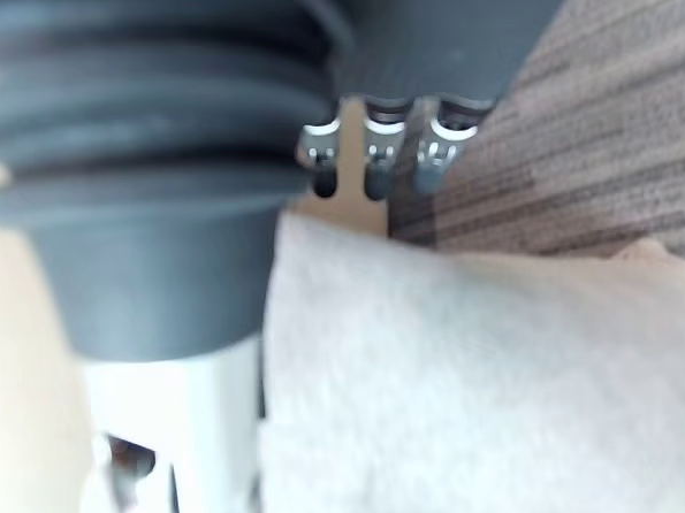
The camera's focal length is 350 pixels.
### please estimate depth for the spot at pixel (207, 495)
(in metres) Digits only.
0.077

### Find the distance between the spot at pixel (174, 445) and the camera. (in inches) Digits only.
2.8

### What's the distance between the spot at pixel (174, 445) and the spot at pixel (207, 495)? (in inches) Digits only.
0.6

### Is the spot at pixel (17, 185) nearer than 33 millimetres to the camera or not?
Nope

